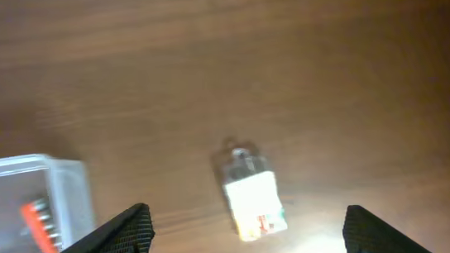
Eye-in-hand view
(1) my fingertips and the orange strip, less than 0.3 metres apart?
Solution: No.
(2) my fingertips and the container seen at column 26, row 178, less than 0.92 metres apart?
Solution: Yes.
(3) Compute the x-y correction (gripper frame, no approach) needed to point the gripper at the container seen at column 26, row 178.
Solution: Left 0.300 metres, down 0.152 metres.
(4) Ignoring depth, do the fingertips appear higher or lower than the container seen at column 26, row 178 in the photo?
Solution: Lower.
